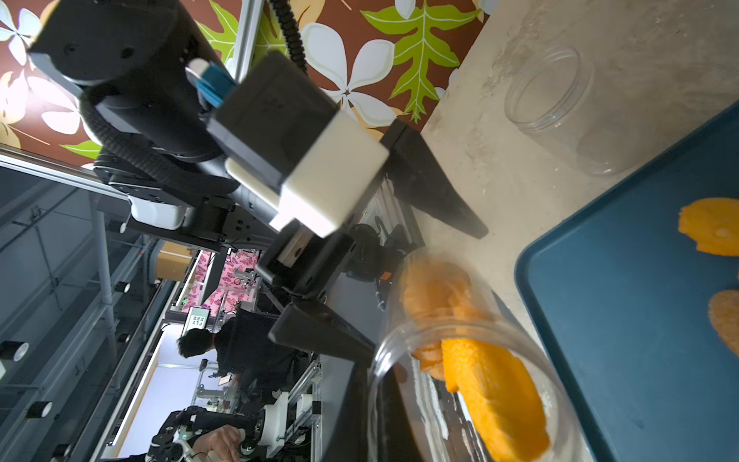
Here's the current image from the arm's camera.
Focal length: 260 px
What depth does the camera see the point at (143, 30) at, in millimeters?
approx. 114 millimeters
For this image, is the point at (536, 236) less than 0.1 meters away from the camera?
no
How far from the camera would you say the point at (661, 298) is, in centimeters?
approx. 20.2 centimeters
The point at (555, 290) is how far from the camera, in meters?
approx. 0.272 meters
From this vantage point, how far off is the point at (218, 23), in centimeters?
approx. 48.8 centimeters
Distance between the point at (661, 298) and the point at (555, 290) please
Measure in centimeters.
approx. 7.8 centimeters
